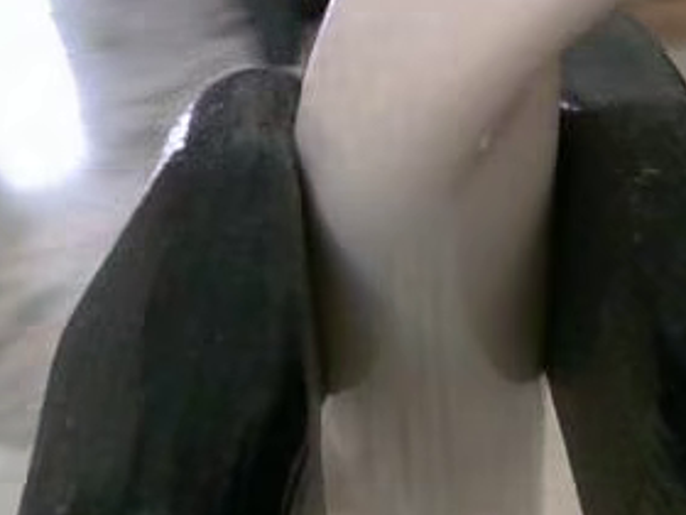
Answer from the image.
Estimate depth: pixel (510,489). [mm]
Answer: 100 millimetres
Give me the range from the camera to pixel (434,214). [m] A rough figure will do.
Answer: 0.07 metres
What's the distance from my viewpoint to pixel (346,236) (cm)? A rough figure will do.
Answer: 7 centimetres
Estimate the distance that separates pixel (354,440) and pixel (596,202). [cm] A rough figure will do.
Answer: 3 centimetres
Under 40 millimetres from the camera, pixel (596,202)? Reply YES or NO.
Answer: NO
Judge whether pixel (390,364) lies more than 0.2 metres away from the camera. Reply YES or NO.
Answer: NO
